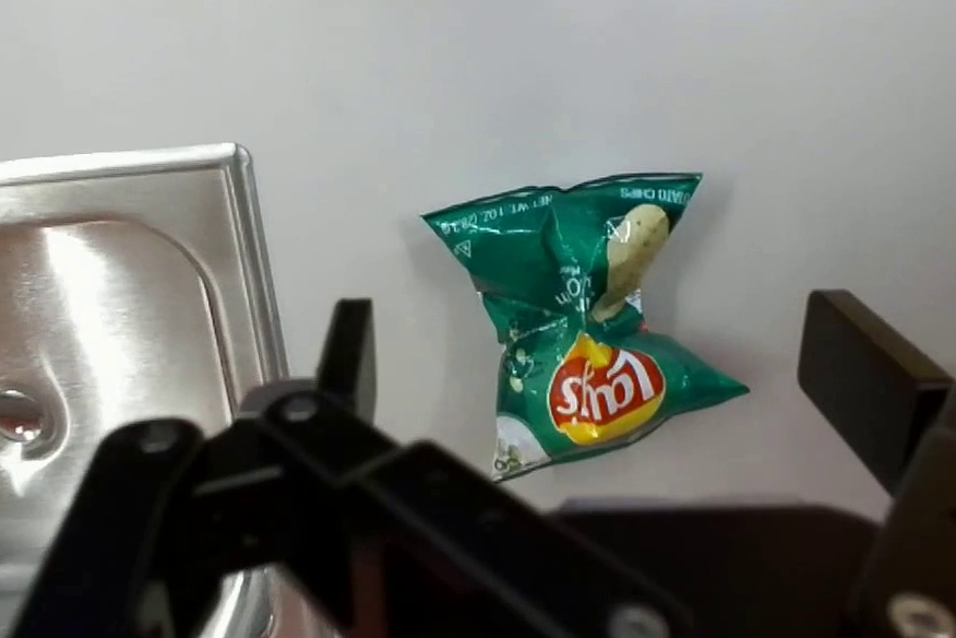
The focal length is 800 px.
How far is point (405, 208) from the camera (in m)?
0.400
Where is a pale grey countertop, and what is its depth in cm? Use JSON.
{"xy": [344, 48], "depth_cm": 37.3}
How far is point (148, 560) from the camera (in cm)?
8.8
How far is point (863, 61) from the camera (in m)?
0.367
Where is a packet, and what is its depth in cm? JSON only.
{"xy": [573, 322], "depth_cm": 36.2}
